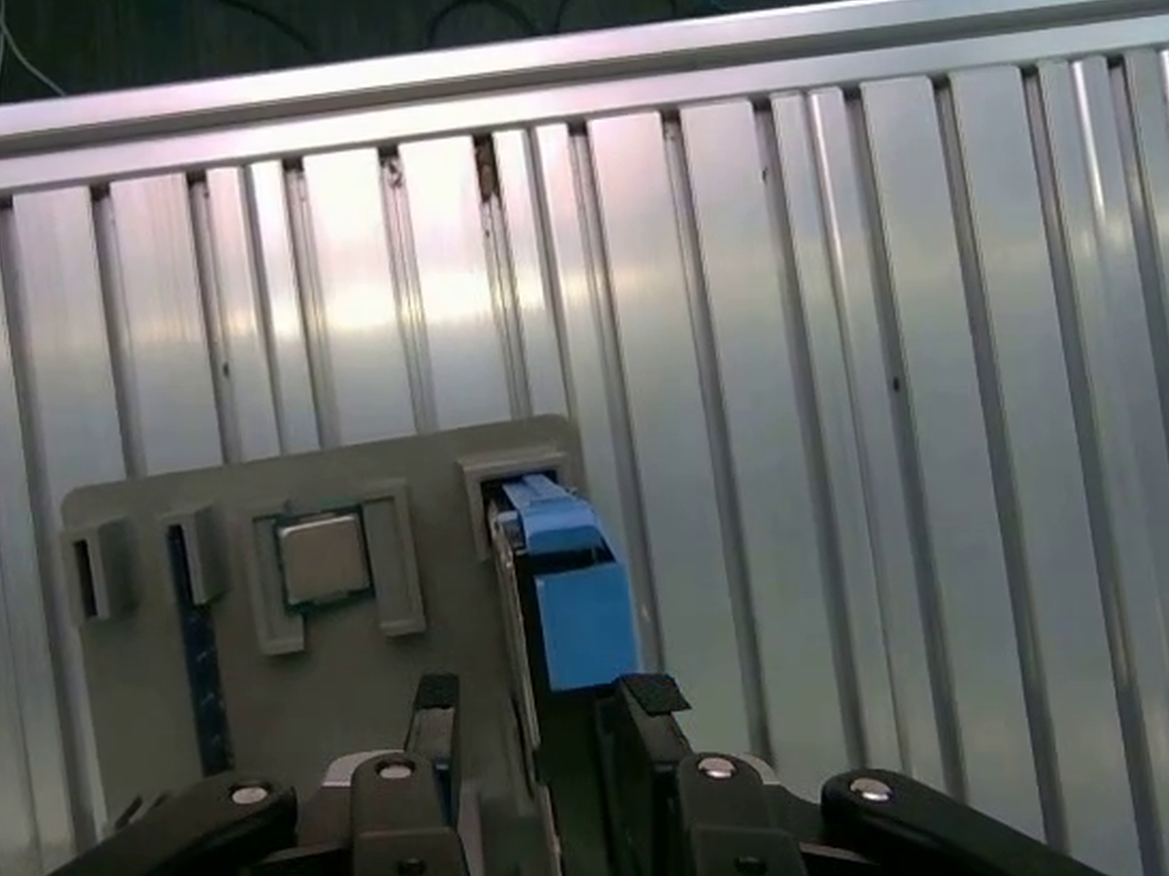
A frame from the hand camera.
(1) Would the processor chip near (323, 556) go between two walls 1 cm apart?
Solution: No
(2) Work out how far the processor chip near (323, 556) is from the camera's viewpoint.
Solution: 0.329 m
